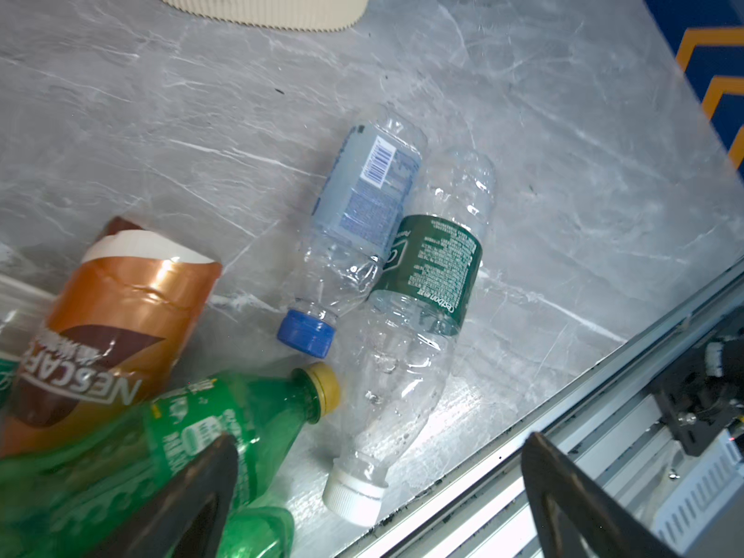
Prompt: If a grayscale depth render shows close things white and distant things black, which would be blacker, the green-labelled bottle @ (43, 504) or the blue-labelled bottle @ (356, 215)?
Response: The blue-labelled bottle

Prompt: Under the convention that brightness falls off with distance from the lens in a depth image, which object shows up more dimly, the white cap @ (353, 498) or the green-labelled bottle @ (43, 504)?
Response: The white cap

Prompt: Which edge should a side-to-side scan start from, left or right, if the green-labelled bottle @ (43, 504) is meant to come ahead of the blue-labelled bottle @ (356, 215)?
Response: Left

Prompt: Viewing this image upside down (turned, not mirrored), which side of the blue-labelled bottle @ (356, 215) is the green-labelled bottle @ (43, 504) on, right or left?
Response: Right

